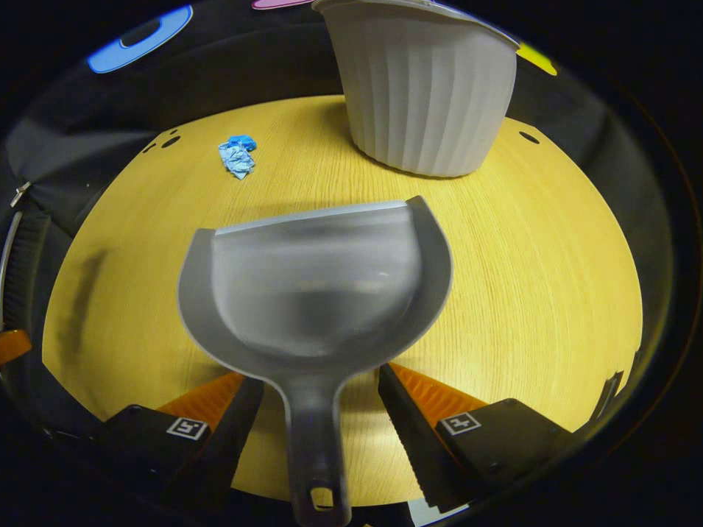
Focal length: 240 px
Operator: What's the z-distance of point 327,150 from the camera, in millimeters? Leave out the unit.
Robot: 268
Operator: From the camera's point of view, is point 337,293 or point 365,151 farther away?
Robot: point 365,151
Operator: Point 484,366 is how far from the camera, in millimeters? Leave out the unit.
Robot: 142
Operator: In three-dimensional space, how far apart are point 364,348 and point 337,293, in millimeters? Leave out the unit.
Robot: 49
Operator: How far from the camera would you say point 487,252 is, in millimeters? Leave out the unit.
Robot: 189
